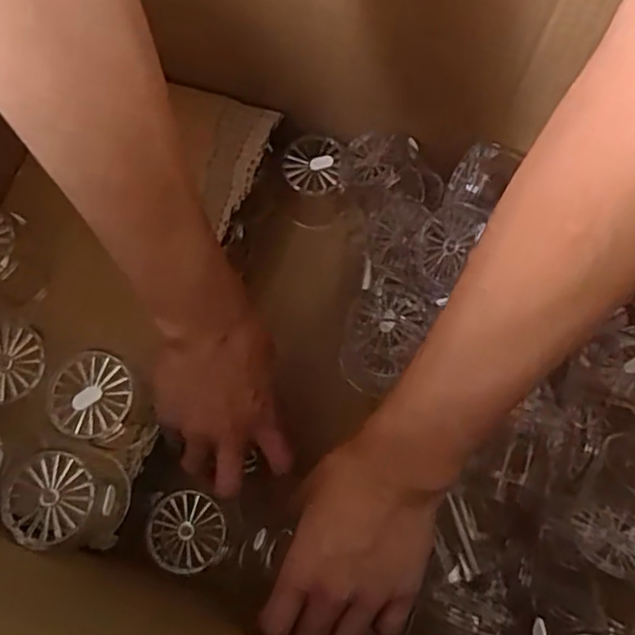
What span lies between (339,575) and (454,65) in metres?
0.297

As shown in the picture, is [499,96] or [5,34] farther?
[499,96]

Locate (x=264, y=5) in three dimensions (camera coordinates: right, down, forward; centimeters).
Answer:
(-3.1, -18.6, 38.3)

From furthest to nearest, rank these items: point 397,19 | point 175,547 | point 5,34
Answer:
1. point 175,547
2. point 397,19
3. point 5,34

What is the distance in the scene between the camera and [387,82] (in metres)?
0.418

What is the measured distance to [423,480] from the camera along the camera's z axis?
309mm

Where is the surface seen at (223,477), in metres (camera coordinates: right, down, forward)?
(-0.057, 0.097, 0.390)

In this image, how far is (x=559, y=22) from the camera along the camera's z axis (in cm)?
32.6

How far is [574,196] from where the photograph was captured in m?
0.199

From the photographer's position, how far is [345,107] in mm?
456

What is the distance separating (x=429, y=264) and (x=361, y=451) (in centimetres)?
16.0

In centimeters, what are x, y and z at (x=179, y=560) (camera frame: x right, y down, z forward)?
(-8.9, 15.8, 41.7)

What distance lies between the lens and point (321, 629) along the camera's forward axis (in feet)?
1.135

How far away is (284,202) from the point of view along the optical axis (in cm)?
52.7

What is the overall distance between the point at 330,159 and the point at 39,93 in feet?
1.007

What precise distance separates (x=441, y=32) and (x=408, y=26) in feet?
0.062

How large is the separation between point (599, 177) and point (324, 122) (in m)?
0.323

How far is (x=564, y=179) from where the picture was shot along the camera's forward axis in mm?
203

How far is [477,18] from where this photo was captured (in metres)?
0.345

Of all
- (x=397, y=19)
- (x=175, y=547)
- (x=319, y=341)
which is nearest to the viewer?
(x=397, y=19)

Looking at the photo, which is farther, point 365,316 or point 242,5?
point 365,316

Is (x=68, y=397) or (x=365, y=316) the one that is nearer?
(x=68, y=397)

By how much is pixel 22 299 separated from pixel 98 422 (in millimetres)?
131
